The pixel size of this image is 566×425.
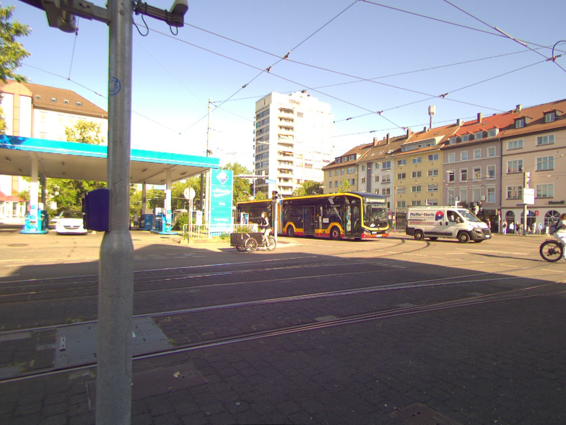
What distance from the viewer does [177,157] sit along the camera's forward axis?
74.0 feet

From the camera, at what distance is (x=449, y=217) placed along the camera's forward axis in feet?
74.2

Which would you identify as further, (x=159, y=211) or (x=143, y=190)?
(x=143, y=190)

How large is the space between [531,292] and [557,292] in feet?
1.84

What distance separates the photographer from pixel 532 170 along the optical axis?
52574mm

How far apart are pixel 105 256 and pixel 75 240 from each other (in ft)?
19.7

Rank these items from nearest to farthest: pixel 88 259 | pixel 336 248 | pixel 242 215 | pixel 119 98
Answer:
1. pixel 119 98
2. pixel 88 259
3. pixel 336 248
4. pixel 242 215

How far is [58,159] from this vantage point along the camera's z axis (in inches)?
898

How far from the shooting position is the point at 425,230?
78.1ft

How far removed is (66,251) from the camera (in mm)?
12829

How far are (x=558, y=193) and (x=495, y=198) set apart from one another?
8.22 m

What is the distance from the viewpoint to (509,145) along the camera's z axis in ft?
182

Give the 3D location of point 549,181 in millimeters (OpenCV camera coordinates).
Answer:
(37545, -4232, 50749)

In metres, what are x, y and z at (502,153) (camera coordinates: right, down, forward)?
(34.27, -8.88, 56.09)

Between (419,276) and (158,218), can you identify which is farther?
(158,218)

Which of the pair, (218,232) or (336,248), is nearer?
(336,248)

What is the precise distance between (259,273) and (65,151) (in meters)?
16.9

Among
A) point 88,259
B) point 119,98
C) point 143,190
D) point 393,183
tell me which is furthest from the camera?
point 393,183

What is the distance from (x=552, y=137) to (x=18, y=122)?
74.7 metres

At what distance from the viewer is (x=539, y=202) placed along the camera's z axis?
51739mm

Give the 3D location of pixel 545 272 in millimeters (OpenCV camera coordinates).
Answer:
(6895, 1510, 9451)

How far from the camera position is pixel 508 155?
181 feet

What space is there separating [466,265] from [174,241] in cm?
1263
